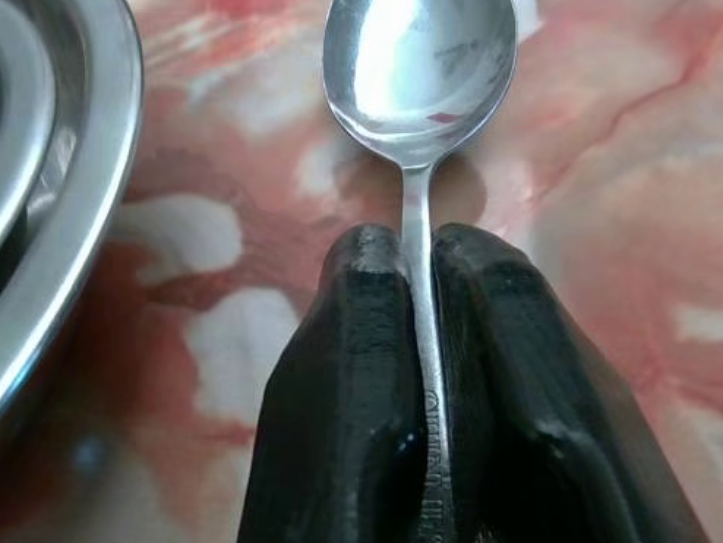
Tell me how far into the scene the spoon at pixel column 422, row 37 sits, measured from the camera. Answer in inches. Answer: 5.1 inches
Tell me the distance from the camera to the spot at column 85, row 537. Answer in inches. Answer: 3.3 inches
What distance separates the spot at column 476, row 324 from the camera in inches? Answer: 2.8 inches
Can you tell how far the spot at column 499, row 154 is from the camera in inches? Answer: 4.9 inches
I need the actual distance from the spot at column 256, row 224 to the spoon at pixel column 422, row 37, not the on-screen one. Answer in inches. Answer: 2.1 inches
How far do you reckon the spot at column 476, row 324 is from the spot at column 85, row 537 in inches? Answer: 2.5 inches
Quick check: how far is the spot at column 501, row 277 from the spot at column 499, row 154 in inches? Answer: 2.2 inches
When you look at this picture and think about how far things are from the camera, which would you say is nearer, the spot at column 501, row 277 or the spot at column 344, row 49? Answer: the spot at column 501, row 277
